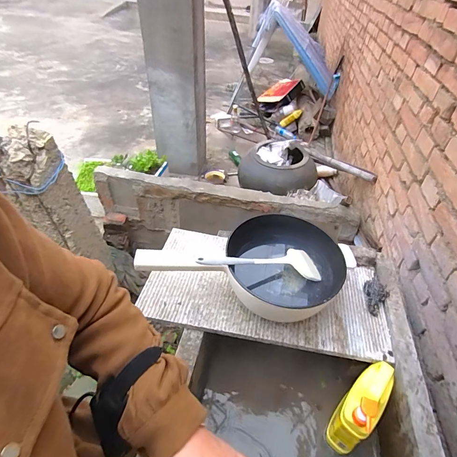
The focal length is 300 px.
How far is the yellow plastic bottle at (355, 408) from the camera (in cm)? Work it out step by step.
Endpoints: (391, 365), (334, 451)
True size ≈ 22.4 cm
Size in the image = √((391 - 334)² + (451 - 365)²) = 103 px
Depth = focal length × true size / size in the image = 300 × 22.4 / 103 = 65.2 cm
